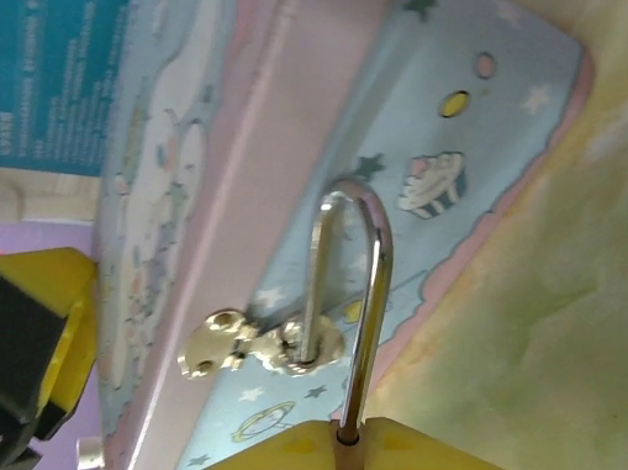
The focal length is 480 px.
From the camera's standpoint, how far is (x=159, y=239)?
0.12 meters

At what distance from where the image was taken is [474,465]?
0.07 meters

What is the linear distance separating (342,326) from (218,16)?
0.238 ft

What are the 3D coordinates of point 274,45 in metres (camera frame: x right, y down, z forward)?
(-0.006, -0.029, 0.075)

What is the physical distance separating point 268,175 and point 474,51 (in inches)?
1.71

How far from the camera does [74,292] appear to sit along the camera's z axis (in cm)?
19.2

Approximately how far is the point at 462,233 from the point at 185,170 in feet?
0.22

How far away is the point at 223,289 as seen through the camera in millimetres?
99

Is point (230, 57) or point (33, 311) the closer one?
point (230, 57)

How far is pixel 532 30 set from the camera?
95mm

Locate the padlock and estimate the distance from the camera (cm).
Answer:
(368,331), 8.2 cm

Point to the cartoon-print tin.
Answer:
(460, 121)

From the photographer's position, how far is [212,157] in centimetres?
9.1

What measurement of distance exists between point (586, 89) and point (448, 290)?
0.06 m

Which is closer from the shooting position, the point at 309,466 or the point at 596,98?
the point at 309,466

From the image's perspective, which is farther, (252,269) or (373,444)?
(252,269)

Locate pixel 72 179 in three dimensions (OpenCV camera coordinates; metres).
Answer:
(-0.126, -0.029, 0.258)

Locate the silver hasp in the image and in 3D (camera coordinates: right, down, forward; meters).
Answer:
(257,348), at (-0.013, 0.026, 0.110)

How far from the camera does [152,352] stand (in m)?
0.12

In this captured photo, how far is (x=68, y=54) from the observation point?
20.3 cm
